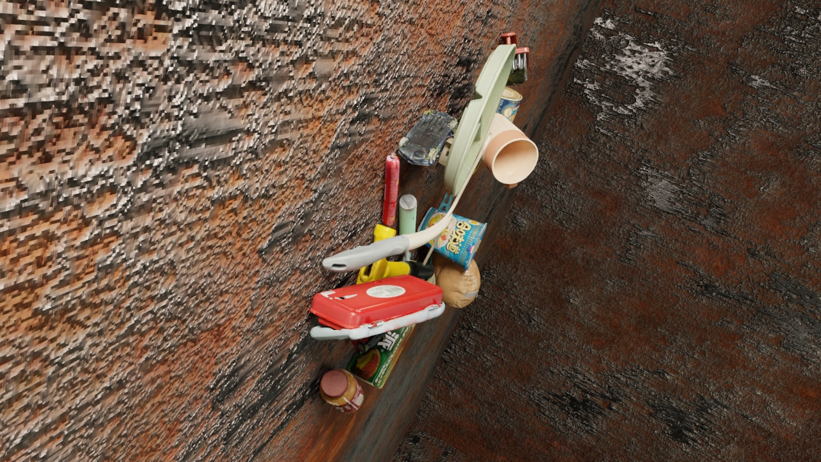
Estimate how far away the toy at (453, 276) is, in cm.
123.8
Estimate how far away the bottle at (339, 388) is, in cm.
95.3
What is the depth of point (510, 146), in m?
0.96
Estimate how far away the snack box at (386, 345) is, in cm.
112.9
